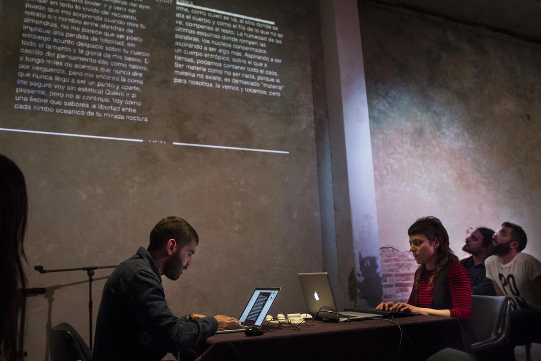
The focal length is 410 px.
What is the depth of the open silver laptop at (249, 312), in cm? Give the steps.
Endpoints: (216, 333), (281, 288)
True size ≈ 43.4 cm
Apparent size = √((281 − 216)² + (333 − 288)²) = 79 px
Depth = focal length × true size ÷ apparent size = 410 × 43.4 ÷ 79 = 225.2 cm
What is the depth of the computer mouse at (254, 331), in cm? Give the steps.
Endpoints: (244, 331), (264, 331)
True size ≈ 9.1 cm
Apparent size = 264 − 244 = 20 px
Depth = focal length × true size ÷ apparent size = 410 × 9.1 ÷ 20 = 186.6 cm
